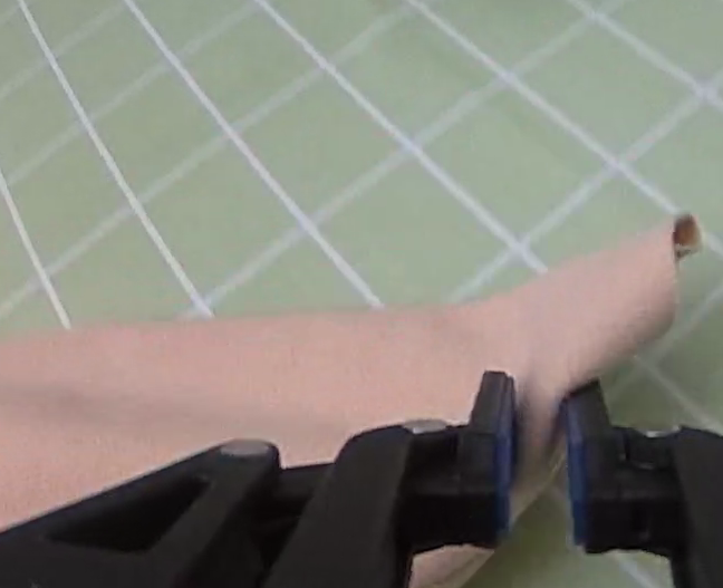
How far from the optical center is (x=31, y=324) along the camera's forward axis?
241 mm

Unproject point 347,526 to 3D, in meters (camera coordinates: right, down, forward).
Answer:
(-0.002, 0.021, 0.074)

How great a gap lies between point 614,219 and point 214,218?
114mm

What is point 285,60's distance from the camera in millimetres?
266

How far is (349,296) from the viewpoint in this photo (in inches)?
8.64

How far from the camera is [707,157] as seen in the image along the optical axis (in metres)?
0.212

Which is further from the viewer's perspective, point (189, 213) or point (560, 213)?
point (189, 213)

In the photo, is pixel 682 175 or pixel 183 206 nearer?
pixel 682 175

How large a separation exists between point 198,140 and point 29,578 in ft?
0.684

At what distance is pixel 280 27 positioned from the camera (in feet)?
0.899

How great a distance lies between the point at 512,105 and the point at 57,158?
154 millimetres

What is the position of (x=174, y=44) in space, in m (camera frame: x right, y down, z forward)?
(-0.069, -0.086, 0.284)

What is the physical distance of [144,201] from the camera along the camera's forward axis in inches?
9.91

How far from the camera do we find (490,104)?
238mm

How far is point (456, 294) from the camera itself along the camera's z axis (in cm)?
21.2

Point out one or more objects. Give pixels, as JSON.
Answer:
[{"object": "sleeve", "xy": [174, 372]}]

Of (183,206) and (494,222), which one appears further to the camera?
(183,206)

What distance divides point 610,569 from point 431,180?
0.116 m
